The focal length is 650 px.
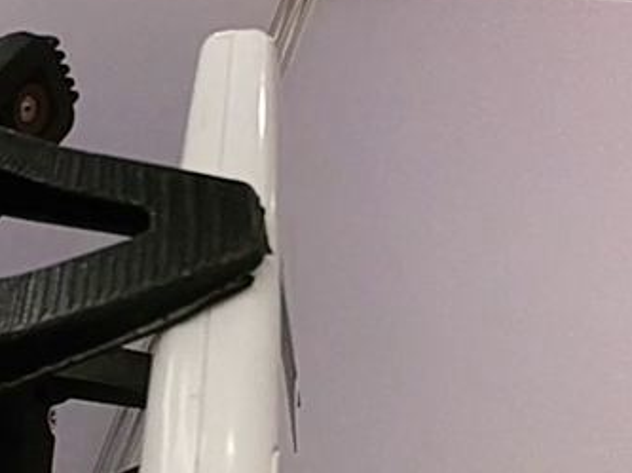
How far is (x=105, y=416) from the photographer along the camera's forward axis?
81.5cm

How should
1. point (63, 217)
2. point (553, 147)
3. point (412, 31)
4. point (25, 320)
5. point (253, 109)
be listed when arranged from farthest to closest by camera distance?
1. point (412, 31)
2. point (553, 147)
3. point (253, 109)
4. point (63, 217)
5. point (25, 320)

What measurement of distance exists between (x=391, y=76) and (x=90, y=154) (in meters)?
0.74

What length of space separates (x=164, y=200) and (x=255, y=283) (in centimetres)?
1.7

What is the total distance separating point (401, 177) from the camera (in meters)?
0.75

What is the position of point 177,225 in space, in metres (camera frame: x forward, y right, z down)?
(0.085, -0.018, -0.002)

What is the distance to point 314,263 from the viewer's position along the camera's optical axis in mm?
784

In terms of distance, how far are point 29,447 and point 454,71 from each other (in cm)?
70.3

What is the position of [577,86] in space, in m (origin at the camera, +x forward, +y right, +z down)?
(0.654, 0.286, -0.159)

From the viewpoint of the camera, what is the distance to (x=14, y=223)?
2.141 feet

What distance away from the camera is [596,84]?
0.64 metres

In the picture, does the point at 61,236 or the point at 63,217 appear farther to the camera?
the point at 61,236

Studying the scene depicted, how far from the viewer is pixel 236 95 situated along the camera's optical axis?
0.380 ft

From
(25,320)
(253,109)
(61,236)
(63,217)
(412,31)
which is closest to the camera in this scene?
(25,320)

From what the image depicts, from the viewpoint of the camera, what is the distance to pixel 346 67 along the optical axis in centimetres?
84.1

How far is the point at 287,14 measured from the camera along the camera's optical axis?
90.5 centimetres

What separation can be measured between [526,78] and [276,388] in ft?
2.26

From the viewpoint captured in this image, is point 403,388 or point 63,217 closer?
point 63,217

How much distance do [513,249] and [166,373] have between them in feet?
2.03

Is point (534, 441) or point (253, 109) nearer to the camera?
point (253, 109)

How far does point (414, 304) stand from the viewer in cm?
69.6

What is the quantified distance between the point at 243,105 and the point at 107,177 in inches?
1.30

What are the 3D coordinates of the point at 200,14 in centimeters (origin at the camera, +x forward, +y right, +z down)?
(79.8, -14.4, -28.9)
